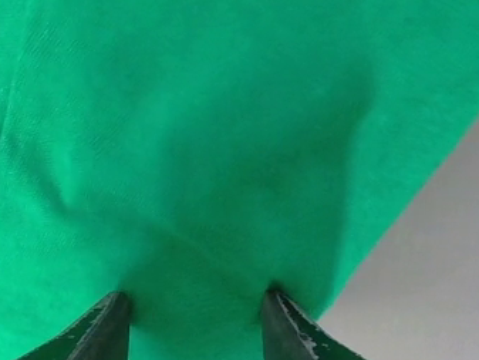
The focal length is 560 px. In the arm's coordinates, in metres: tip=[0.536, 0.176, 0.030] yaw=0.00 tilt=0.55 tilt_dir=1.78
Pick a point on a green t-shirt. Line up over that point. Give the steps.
Green t-shirt: pixel (43, 94)
Going straight down, the gripper lands at: (195, 300)
Gap right in the image ≈ -0.037 m
Gap up in the image ≈ 0.053 m
Image right, in the arm's axes = (cos(yaw), sin(yaw)) = (cos(0.00), sin(0.00)) = (1.000, 0.000)
Image up, in the arm's axes = (-sin(yaw), cos(yaw)) = (0.000, 1.000)
Move = gap right × image right + gap up × image up = -0.037 × (1.000, 0.000) + 0.053 × (0.000, 1.000) = (-0.037, 0.053) m
New position = tip + move = (0.536, 0.176) + (-0.037, 0.053) = (0.499, 0.229) m
Length of the move = √((-0.037)² + 0.053²) = 0.065 m
Lined up before the move (within 0.02 m)? 0.065 ≥ 0.02, so no
